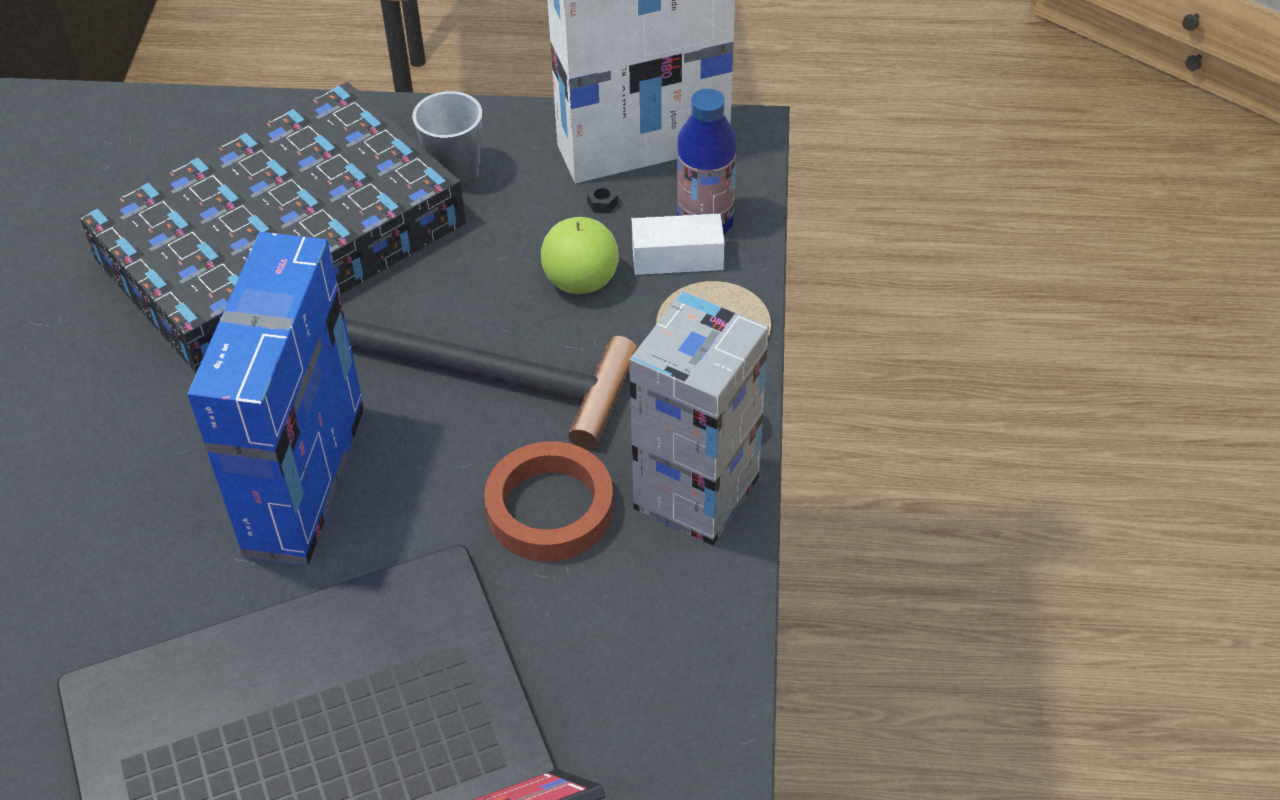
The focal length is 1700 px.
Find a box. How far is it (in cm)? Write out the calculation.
Pixel: (275, 188)
Opposite edges: (130, 299), (417, 143)
Size in pixels = √((417 − 130)² + (299 − 143)²) = 327 px
Actual size ≈ 30.2 cm
Depth = focal length × actual size / size in pixels = 1700 × 30.2 / 327 = 157.0 cm
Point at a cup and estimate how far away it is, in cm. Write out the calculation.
Pixel: (451, 132)
Opposite edges: (447, 92), (447, 169)
Size in pixels = 169 − 92 = 77 px
Actual size ≈ 7.8 cm
Depth = focal length × actual size / size in pixels = 1700 × 7.8 / 77 = 172.2 cm
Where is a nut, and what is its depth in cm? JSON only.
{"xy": [600, 194], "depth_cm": 164.4}
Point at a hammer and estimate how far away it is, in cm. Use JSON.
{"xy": [514, 371], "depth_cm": 147.8}
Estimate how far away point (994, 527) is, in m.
2.390
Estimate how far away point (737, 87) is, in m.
3.001
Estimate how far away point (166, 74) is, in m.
3.046
